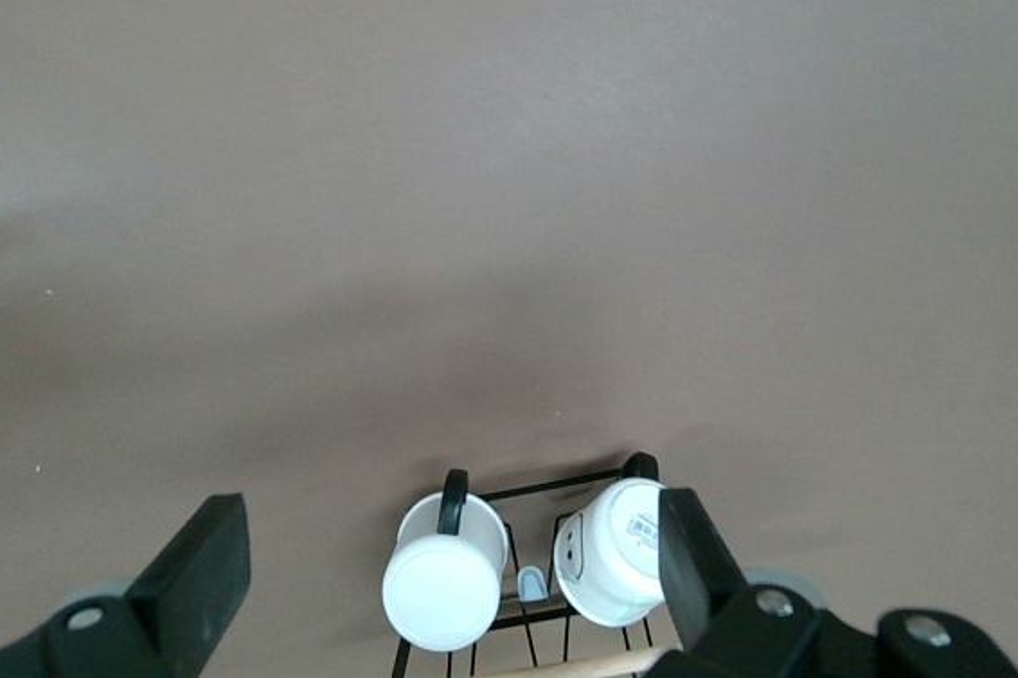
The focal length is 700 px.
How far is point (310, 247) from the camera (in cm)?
62.5
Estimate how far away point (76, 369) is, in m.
0.64
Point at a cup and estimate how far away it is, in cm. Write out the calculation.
Location: (446, 565)
Edges: (396, 545), (500, 577)
Span in pixels = sqrt((500 - 396)^2 + (577 - 545)^2) = 109 px
Physical span: about 8.2 cm
Depth = focal length * physical span / span in pixels = 700 * 8.2 / 109 = 52.7 cm
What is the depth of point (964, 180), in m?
0.61
